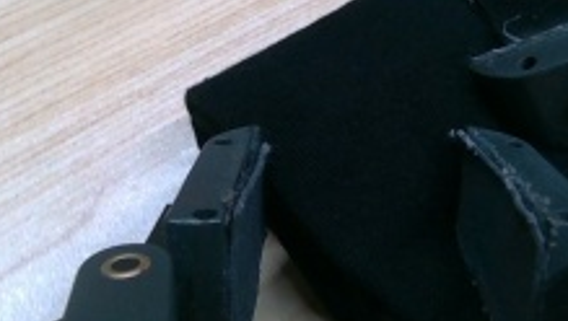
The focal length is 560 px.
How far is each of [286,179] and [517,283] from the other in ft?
0.14

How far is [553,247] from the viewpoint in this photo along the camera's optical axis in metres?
0.07

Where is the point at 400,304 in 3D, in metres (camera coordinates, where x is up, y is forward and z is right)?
(-0.026, 0.100, 0.021)

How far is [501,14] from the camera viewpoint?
0.13m

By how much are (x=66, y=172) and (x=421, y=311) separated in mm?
82

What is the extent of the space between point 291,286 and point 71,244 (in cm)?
4.7

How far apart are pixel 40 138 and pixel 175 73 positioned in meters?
0.04

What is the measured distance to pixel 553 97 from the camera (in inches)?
3.49

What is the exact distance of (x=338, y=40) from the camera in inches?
4.57

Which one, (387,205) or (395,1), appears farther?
(395,1)

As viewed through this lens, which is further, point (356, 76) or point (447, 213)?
point (356, 76)

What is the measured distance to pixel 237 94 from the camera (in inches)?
4.16

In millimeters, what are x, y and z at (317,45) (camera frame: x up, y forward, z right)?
(23, 112, 7)

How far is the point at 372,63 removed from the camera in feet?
0.40

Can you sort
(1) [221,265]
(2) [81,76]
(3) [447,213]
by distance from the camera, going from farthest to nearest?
1. (2) [81,76]
2. (3) [447,213]
3. (1) [221,265]

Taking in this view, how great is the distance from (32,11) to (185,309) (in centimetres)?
11.0

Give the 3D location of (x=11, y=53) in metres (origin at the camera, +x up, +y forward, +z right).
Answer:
(0.027, 0.143, -0.068)

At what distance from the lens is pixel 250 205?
8.4 centimetres

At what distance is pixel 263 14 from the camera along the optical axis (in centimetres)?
15.7

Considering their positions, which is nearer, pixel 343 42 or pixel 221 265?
pixel 221 265

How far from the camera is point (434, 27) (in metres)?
0.12

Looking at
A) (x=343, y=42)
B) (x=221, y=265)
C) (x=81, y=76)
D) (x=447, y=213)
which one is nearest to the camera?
(x=221, y=265)

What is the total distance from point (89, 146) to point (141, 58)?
2.8 cm
